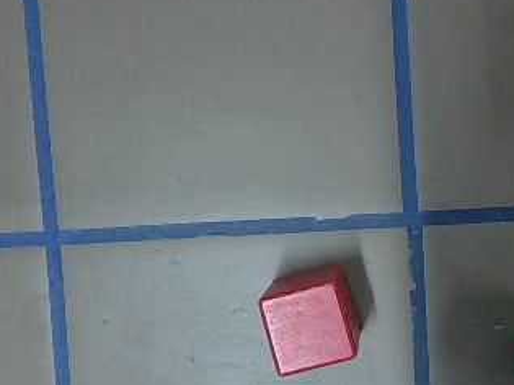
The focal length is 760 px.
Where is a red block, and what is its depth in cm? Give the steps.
Location: (309, 314)
Edges: (299, 274), (322, 365)
Span in the image = √((322 − 299)² + (365 − 274)²) = 94 px
Real span ≈ 5.9 cm
Depth = focal length × real span / span in the image = 760 × 5.9 / 94 = 47.7 cm
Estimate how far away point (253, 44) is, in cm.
48.3
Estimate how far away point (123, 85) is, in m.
0.487
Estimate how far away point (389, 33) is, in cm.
48.0
